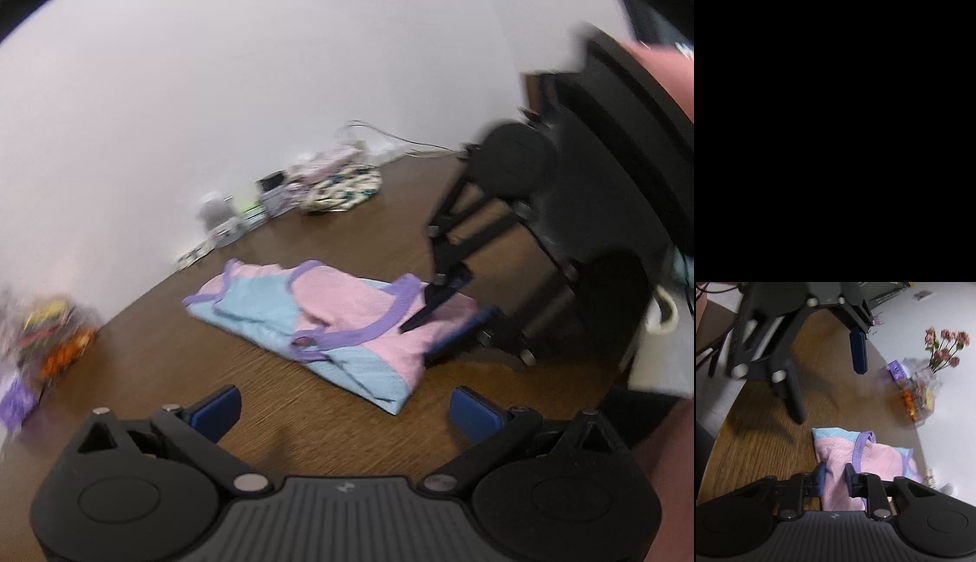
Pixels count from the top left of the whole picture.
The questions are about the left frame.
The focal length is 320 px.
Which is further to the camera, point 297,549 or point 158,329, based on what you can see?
point 158,329

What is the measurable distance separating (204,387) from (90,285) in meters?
0.639

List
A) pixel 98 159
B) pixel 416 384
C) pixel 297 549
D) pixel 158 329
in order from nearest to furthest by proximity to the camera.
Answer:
pixel 297 549 < pixel 416 384 < pixel 158 329 < pixel 98 159

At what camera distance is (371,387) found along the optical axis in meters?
0.201

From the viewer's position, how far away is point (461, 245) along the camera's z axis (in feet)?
0.550

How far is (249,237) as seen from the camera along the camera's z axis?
67.6 cm

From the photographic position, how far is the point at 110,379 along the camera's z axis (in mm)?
383

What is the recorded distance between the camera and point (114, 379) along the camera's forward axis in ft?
1.250

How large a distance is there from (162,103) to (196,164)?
0.645 feet

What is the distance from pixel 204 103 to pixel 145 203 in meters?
0.284

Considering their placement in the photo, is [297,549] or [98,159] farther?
[98,159]

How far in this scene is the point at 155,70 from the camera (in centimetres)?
51.3

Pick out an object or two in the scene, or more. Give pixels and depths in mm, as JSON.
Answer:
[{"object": "bench", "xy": [173, 366], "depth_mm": 339}]

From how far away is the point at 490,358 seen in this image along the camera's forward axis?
0.641 feet

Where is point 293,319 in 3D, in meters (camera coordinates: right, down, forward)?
(-0.049, 0.009, 0.288)

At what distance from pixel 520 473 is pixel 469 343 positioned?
0.476ft

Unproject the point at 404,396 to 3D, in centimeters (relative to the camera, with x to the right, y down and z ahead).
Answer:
(3.5, 5.3, 19.1)

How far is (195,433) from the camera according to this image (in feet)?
0.258
